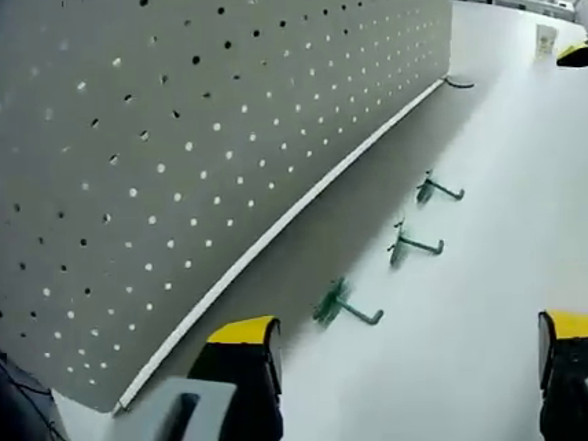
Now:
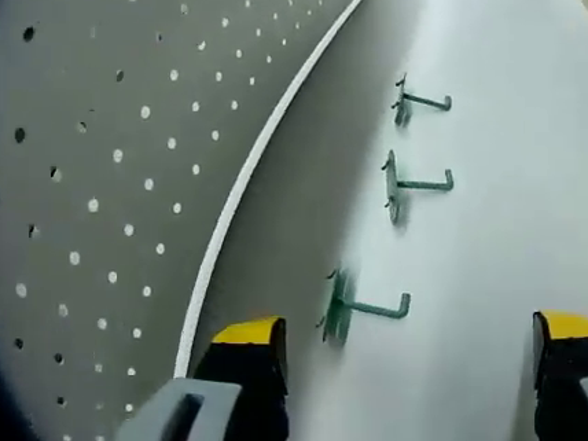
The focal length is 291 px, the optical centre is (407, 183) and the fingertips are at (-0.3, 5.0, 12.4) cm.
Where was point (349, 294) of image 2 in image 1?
[343, 297]
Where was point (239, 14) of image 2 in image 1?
[303, 79]
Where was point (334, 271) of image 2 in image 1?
[338, 279]
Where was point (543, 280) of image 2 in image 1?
[490, 332]
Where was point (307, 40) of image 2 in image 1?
[359, 115]
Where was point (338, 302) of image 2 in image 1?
[334, 299]
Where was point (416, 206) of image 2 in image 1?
[410, 259]
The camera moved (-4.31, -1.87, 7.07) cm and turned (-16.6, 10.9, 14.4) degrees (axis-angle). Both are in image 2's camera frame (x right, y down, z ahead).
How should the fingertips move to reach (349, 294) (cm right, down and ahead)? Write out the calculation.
Match in image 1: (343, 297)
Lens distortion: too large to triangulate
Depth ≈ 15.3 cm
Right of the camera ≈ -3.3 cm
Down from the camera ≈ 6.2 cm
From the fingertips = (right, down, depth) - fingertips = (-3.3, 6.2, 15.3) - (-0.3, 5.0, 12.4) = (-3.0, 1.2, 2.9) cm
Would closing now pinch that exact spot? no
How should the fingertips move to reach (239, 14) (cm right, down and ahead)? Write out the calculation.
Match in image 1: (303, 79)
Lens distortion: too large to triangulate
Depth ≈ 14.3 cm
Right of the camera ≈ -11.0 cm
Down from the camera ≈ -11.1 cm
From the fingertips = (right, down, depth) - fingertips = (-11.0, -11.1, 14.3) - (-0.3, 5.0, 12.4) = (-10.7, -16.1, 1.9) cm
Would closing now pinch that exact spot? no
